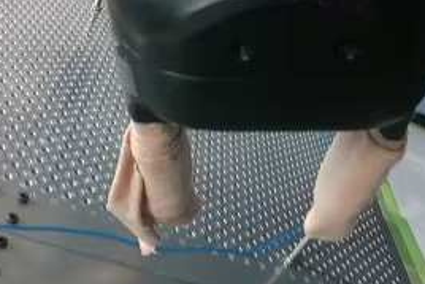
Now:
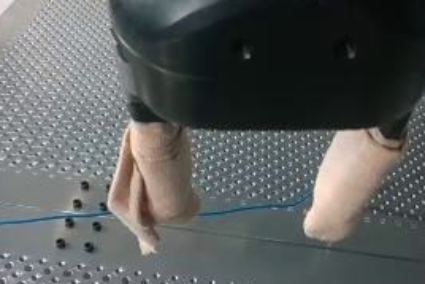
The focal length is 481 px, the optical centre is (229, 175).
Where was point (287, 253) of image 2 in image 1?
out of view
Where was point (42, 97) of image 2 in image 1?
out of view
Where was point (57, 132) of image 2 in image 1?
out of view
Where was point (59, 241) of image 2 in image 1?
out of view
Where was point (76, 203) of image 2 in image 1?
out of view
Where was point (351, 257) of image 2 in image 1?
out of view
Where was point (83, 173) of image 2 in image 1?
out of view
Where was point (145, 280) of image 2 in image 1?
out of view
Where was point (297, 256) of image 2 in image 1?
out of view
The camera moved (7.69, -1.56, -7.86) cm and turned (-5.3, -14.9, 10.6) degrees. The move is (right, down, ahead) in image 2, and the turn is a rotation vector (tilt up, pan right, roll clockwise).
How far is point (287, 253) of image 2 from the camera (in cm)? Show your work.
In image 1: out of view, so can't triangulate
Depth ~ 55.7 cm
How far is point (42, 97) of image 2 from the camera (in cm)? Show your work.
In image 1: out of view, so can't triangulate
Depth ~ 70.6 cm
